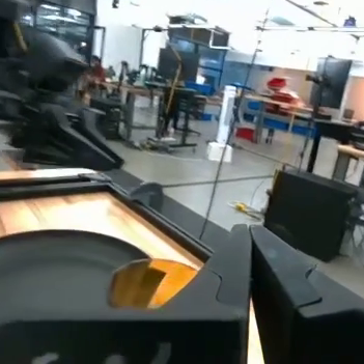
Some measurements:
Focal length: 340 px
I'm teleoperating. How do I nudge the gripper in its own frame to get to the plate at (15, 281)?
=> 267 mm left, 210 mm down, 250 mm forward
